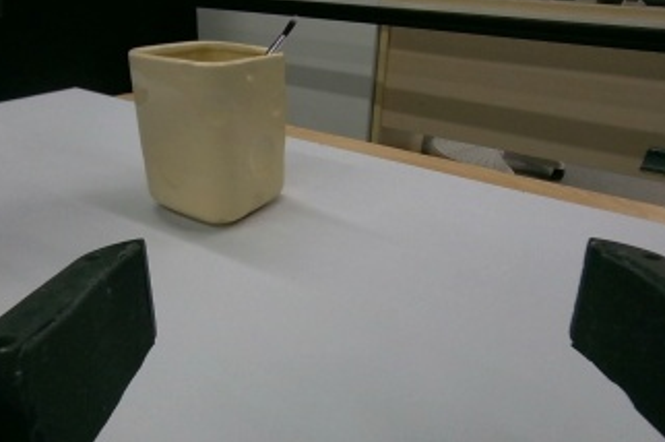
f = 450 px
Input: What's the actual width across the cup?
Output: About 9.9 centimeters
